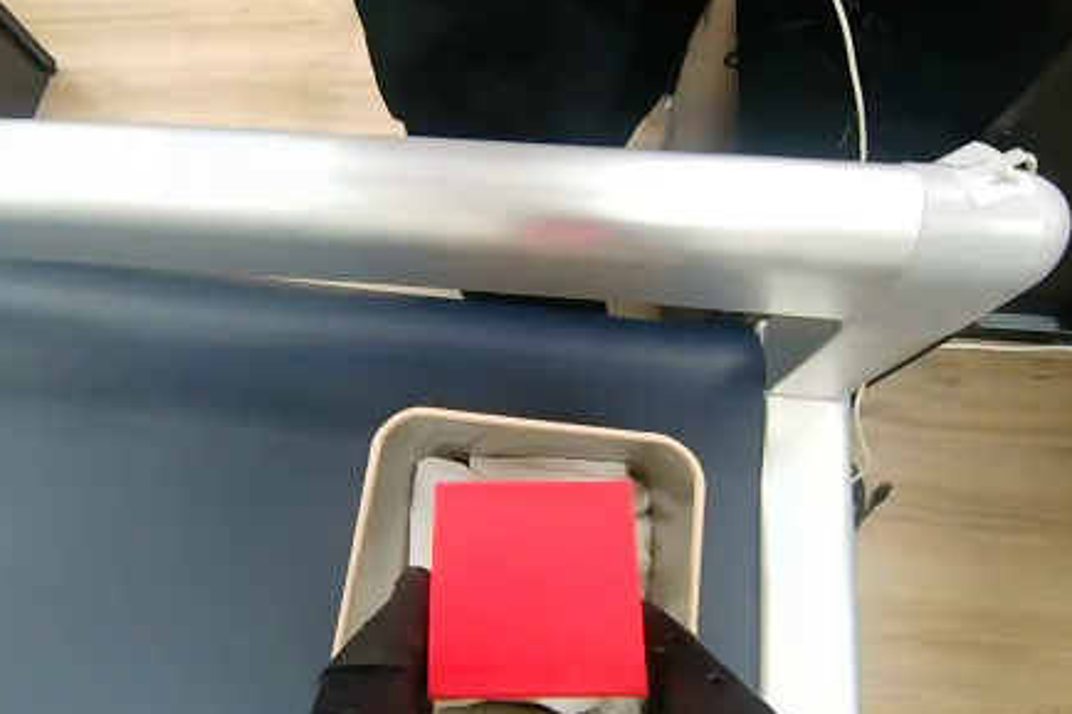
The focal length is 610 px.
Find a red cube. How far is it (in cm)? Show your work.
Pixel: (532, 584)
Endpoints: (537, 483), (537, 697)
Size in the image = 697 − 483 = 214 px
Actual size ≈ 3.8 cm
Distance from the camera = focal length × actual size / size in the image = 610 × 3.8 / 214 = 10.8 cm
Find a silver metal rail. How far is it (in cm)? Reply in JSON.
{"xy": [379, 213], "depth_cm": 13.9}
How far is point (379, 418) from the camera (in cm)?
22.3
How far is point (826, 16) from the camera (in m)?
0.629
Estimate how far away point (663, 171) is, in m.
0.135
